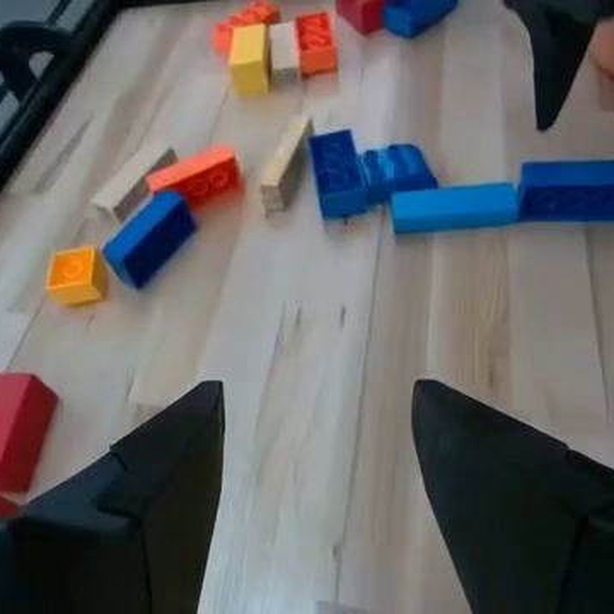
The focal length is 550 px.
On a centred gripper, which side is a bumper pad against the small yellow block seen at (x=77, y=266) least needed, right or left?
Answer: right
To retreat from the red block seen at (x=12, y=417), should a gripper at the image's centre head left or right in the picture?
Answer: right
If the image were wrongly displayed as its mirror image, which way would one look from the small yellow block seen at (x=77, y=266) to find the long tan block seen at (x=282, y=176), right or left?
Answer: left
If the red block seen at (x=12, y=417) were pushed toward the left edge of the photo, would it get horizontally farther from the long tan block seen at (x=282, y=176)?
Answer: yes
